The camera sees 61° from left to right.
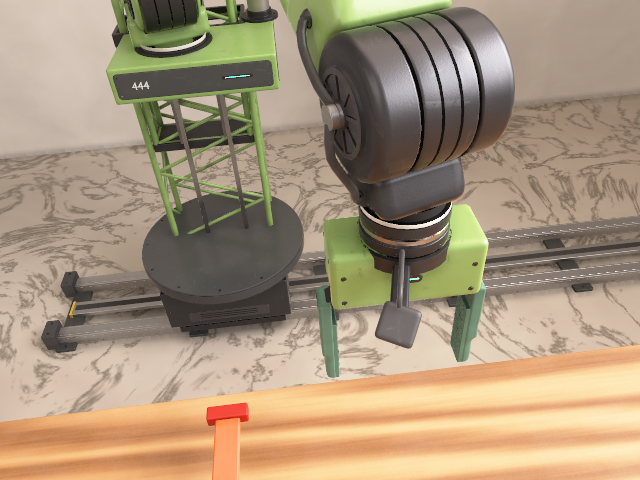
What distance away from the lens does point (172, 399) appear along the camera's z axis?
1.532 meters

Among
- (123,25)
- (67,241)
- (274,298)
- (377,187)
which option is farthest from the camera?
(67,241)

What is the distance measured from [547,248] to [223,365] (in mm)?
1178

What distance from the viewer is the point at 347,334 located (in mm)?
1673

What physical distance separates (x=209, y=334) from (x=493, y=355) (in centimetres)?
86.4

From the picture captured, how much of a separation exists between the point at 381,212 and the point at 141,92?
96.2cm

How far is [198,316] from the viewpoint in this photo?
1.611 m

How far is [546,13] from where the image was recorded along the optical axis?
7.977ft

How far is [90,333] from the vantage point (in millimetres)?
1684

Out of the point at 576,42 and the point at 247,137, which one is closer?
the point at 247,137

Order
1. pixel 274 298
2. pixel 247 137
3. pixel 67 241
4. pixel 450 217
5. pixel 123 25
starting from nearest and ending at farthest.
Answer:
pixel 450 217, pixel 123 25, pixel 247 137, pixel 274 298, pixel 67 241

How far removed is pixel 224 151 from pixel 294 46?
1.885 ft

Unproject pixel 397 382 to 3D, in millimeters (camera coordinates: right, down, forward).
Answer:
(95, 176, 667)

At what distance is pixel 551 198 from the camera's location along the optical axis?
6.995 feet

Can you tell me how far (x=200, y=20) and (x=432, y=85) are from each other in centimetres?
106.0

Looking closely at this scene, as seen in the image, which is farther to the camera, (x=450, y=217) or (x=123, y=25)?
(x=123, y=25)

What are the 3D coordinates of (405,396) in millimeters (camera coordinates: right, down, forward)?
(103, 188, 652)

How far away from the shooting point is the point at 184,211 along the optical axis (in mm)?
1770

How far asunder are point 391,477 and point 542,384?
0.725 feet

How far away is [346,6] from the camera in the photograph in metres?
0.294

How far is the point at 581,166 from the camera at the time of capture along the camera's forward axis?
228.7cm

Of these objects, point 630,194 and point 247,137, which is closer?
point 247,137

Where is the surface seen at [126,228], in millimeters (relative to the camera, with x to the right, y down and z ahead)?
(-766, -46, 2144)
